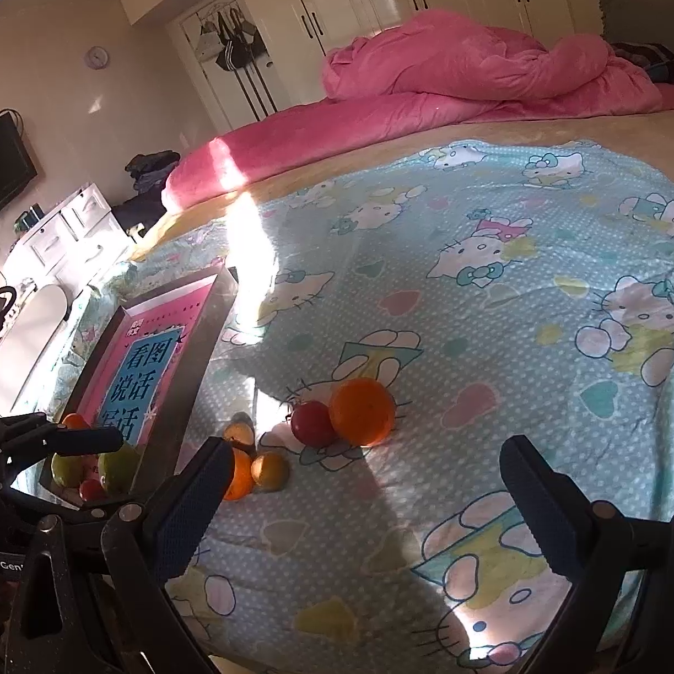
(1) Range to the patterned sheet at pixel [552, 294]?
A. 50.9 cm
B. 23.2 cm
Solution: B
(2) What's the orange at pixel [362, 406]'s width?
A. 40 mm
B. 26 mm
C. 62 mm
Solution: A
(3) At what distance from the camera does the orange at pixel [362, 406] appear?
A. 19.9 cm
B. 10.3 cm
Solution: A
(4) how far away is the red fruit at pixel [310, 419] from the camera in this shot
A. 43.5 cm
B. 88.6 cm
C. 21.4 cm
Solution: C
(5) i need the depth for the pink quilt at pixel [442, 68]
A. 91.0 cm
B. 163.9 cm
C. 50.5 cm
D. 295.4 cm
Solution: C
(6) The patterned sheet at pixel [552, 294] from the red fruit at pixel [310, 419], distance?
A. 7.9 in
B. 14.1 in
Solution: A
